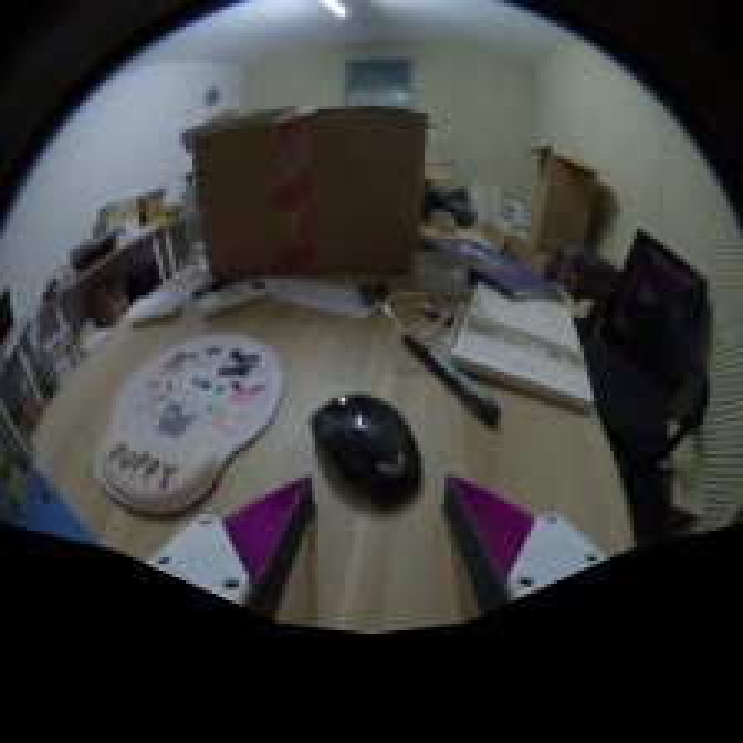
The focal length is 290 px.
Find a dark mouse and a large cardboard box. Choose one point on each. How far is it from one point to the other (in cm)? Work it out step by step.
Dark mouse: at (366, 436), depth: about 20.3 cm
Large cardboard box: at (323, 190), depth: about 40.7 cm
Difference across the image: about 35.1 cm
Depth difference = 40.7 - 20.3 = 20.4 cm
Distance = sqrt(difference across the image^2 + depth difference^2) = sqrt(35.1^2 + 20.4^2) = 40.6 cm
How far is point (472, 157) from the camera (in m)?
2.577
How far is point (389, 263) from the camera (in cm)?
49.9
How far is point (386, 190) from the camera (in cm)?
40.8
